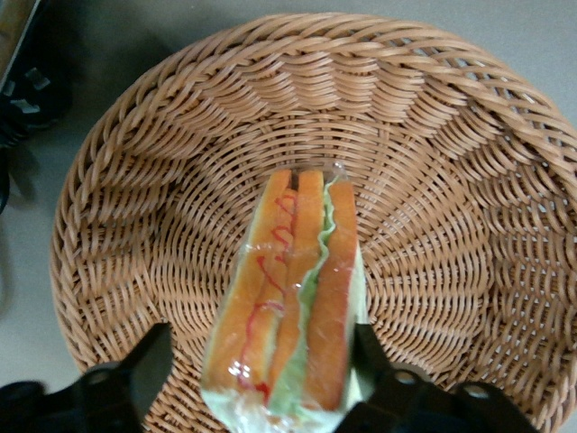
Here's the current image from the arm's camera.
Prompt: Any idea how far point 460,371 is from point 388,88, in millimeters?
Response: 184

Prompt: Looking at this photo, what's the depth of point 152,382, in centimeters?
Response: 13.1

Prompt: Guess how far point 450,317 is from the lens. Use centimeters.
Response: 21.9

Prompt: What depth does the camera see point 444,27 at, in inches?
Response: 7.3

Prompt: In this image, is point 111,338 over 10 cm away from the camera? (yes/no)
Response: Yes.

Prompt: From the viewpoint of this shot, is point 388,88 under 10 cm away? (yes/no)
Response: No.

